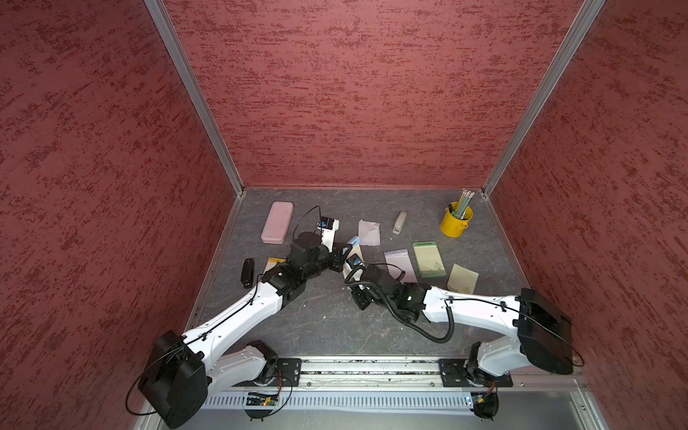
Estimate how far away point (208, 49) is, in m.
0.810
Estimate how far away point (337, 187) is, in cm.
126.5
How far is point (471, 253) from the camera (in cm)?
102.5
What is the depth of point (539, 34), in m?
0.779
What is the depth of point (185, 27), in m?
0.765
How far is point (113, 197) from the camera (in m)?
0.610
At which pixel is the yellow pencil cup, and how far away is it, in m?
(452, 226), 1.018 m
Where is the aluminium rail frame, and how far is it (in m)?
(337, 393), 0.736 m
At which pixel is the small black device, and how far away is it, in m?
(249, 266), 0.941 m
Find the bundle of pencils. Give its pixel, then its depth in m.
(466, 196), 0.979 m
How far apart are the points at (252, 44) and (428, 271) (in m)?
0.948
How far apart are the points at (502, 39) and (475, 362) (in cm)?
92.0
